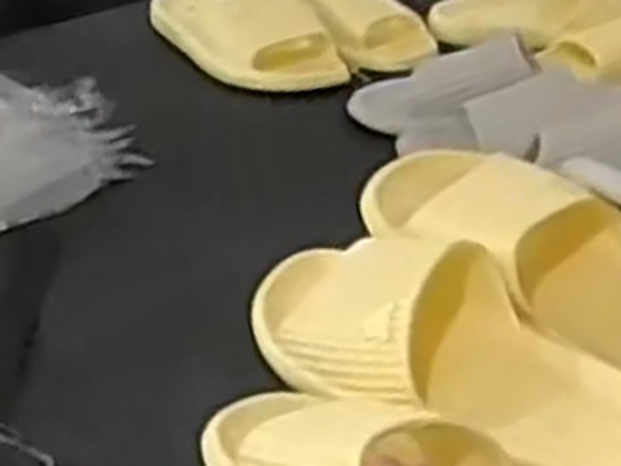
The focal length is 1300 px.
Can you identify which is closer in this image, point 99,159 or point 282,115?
point 99,159

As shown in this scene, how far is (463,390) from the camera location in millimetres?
701

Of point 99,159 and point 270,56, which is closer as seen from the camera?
point 99,159

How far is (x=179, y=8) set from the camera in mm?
1306

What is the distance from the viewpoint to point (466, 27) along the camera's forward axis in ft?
4.430

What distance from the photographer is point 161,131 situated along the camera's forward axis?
103.6cm

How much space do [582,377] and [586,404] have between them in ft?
0.059

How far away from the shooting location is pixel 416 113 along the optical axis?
3.445ft

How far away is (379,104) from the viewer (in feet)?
3.561

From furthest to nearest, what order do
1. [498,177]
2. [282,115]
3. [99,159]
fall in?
[282,115] → [99,159] → [498,177]

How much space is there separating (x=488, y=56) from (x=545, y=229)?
1.154 ft

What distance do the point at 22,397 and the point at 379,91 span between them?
47.1 cm

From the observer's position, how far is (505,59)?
106.3 cm

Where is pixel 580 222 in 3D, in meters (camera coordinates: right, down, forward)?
(0.154, -0.006, 0.754)

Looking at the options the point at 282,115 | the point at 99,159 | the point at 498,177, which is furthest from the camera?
the point at 282,115

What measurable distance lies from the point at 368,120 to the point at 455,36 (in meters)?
0.274

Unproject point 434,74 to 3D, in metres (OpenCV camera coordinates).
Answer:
(0.100, -0.128, 1.073)

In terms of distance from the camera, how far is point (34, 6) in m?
1.825

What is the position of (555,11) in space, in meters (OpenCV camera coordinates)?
(0.242, -0.218, 1.318)

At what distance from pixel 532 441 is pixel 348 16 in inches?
26.32

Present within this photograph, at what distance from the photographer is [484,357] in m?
0.710

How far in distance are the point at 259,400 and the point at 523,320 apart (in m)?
0.156
